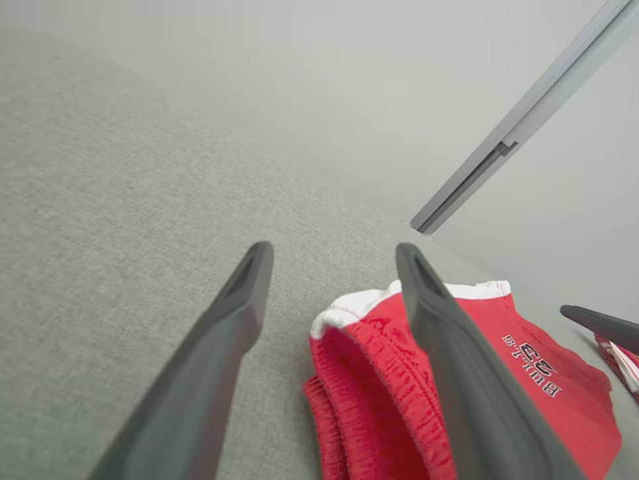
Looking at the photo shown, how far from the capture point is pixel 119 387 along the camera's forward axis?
0.472 feet

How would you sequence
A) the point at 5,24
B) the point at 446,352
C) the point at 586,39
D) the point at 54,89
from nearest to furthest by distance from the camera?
the point at 446,352 < the point at 54,89 < the point at 586,39 < the point at 5,24

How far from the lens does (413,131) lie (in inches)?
24.53

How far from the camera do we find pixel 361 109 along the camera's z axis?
61.5cm

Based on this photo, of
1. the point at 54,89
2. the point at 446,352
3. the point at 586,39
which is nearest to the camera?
the point at 446,352

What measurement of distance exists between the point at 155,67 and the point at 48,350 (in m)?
0.66

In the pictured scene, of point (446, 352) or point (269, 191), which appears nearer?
point (446, 352)

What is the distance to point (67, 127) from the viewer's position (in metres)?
0.24

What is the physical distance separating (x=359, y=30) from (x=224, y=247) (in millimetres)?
504

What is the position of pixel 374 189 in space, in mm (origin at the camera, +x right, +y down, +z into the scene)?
(120, -112, 704)

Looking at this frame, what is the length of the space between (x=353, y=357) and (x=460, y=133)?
0.58 m

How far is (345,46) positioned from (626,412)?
0.66 meters

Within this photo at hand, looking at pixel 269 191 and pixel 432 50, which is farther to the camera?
pixel 432 50

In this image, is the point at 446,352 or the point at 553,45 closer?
the point at 446,352

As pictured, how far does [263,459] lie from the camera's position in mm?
148

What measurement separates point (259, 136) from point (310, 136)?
110 mm

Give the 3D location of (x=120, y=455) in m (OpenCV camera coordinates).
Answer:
(-0.030, 0.033, 0.051)

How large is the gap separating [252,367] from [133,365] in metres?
0.05

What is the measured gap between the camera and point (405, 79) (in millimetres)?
574

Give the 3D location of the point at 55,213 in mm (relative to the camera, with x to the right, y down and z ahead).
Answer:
(-144, -15, 184)

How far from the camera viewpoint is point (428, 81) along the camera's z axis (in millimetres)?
569

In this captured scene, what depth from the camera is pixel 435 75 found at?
0.56 metres

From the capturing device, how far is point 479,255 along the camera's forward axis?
2.495 feet
